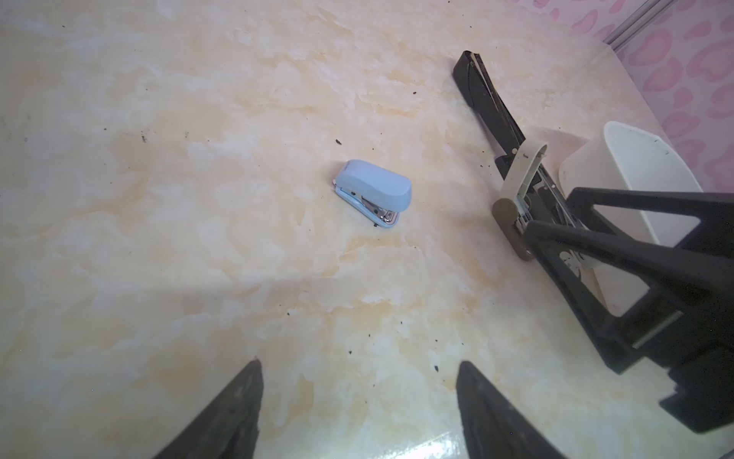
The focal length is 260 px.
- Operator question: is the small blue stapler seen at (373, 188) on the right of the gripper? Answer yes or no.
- Yes
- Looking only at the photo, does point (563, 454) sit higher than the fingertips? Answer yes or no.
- No.
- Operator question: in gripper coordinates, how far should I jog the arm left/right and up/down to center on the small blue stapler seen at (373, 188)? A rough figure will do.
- The gripper should go 1 in right and 1 in up.
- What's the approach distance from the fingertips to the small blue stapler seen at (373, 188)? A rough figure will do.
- Roughly 5 in ahead of the tips.
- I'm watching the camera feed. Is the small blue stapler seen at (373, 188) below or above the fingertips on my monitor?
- The small blue stapler seen at (373, 188) appears above the fingertips in the photo.
